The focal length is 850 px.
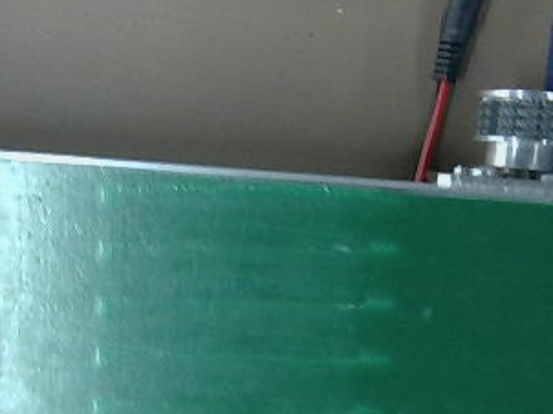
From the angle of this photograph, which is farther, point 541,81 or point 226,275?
point 541,81

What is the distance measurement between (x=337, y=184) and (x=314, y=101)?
0.067 metres

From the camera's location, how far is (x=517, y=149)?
0.248 meters

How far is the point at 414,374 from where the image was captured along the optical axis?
9.15 inches

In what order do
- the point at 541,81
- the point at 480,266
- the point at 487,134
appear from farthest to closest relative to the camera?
the point at 541,81, the point at 487,134, the point at 480,266

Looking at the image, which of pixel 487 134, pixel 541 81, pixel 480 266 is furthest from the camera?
pixel 541 81

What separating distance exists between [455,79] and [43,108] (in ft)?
0.468

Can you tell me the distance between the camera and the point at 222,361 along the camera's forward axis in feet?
0.784

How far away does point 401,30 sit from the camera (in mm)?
289

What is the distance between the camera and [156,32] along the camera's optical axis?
0.297 meters

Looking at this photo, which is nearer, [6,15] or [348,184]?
[348,184]

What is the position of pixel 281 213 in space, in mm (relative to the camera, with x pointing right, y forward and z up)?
(1, 234, -2)

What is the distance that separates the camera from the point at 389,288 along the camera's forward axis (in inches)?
9.14

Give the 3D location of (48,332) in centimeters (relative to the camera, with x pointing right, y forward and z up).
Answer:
(-6.7, 24.5, -3.7)

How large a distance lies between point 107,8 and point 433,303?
154 mm

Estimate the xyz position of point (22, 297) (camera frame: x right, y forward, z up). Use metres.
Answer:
(-0.075, 0.245, -0.027)

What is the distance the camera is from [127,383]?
0.242 meters

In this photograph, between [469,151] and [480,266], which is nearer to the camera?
[480,266]

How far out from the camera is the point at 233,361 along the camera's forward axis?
238mm

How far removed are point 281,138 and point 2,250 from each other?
102mm

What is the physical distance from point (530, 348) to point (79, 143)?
0.168 m

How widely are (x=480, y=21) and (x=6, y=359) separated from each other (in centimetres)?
18.5

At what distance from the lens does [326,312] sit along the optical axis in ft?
0.770
